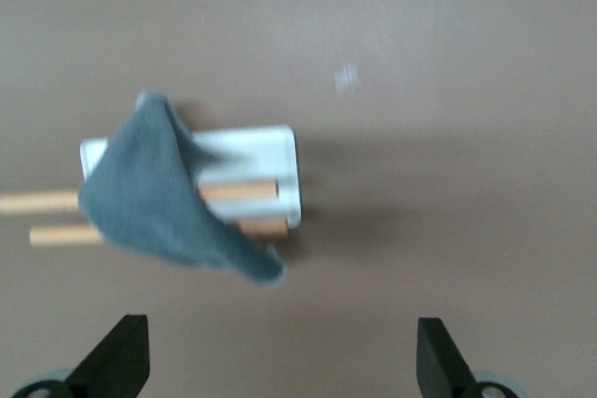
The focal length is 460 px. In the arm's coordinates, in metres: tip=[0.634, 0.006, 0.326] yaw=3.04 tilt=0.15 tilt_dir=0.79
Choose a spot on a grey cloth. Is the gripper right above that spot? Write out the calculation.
Grey cloth: pixel (139, 195)
Where the gripper would land: (332, 148)
Error right in the image ≈ -0.150 m
Error up in the image ≈ -0.010 m
Image right, in the arm's axes = (cos(yaw), sin(yaw)) = (cos(3.04), sin(3.04)) = (-0.995, 0.101)
Image up, in the arm's axes = (-sin(yaw), cos(yaw)) = (-0.101, -0.995)
Move = error right × image right + error up × image up = -0.150 × (-0.995, 0.101) + (-0.010) × (-0.101, -0.995) = (0.150, -0.005) m
Target = tip + move = (0.634, 0.006) + (0.150, -0.005) = (0.784, 0.001) m
Length of the move = √(0.150² + (-0.005)²) = 0.150 m
Lined up (within 0.02 m)? 0.150 ≥ 0.02, so no
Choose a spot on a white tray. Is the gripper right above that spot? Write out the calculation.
White tray: pixel (256, 154)
Where the gripper would land: (332, 148)
Error right in the image ≈ -0.082 m
Error up in the image ≈ -0.004 m
Image right, in the arm's axes = (cos(yaw), sin(yaw)) = (cos(3.04), sin(3.04)) = (-0.995, 0.101)
Image up, in the arm's axes = (-sin(yaw), cos(yaw)) = (-0.101, -0.995)
Move = error right × image right + error up × image up = -0.082 × (-0.995, 0.101) + (-0.004) × (-0.101, -0.995) = (0.082, -0.004) m
Target = tip + move = (0.634, 0.006) + (0.082, -0.004) = (0.716, 0.002) m
Length of the move = √(0.082² + (-0.004)²) = 0.082 m
Lined up (within 0.02 m)? 0.082 ≥ 0.02, so no
